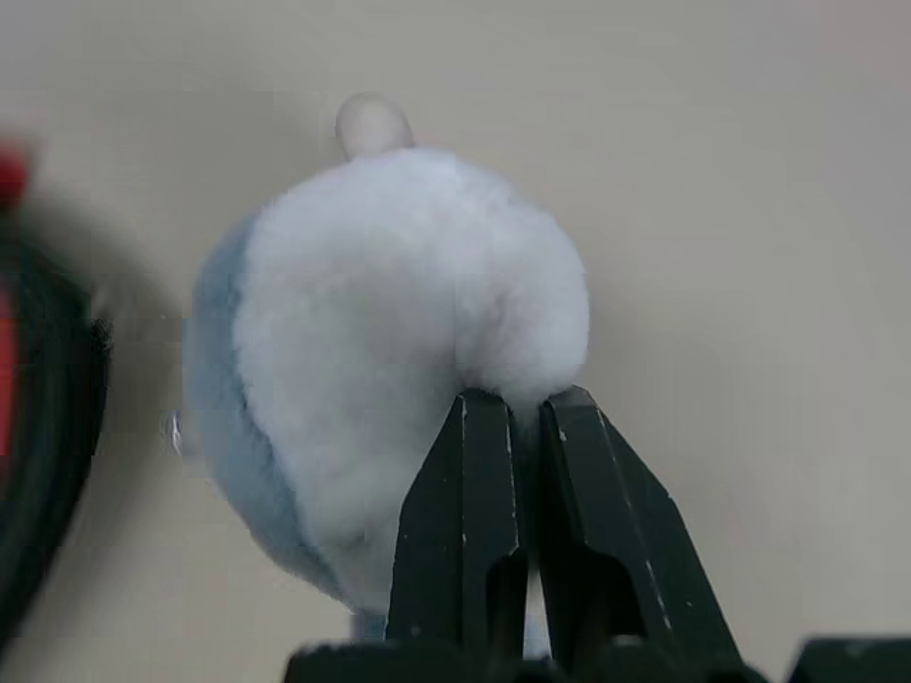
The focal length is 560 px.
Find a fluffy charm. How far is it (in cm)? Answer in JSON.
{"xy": [400, 283], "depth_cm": 8.8}
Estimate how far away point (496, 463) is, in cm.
7.0
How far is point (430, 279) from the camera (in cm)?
8.8
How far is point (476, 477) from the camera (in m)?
0.068
